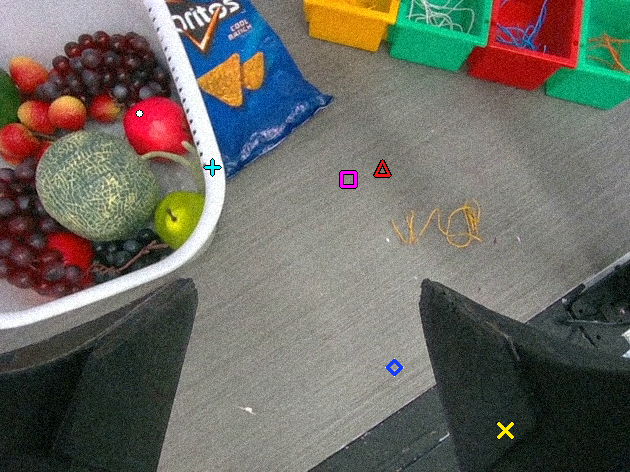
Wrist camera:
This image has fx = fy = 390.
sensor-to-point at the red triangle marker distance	21.1 inches
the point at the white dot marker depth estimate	17.4 inches
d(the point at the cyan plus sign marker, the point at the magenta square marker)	8.6 inches
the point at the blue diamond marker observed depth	19.5 inches
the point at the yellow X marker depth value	3.3 inches
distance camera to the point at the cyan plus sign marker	14.3 inches
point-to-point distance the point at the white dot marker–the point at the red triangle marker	12.3 inches
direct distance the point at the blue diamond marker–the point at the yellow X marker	17.1 inches
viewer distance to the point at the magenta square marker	20.8 inches
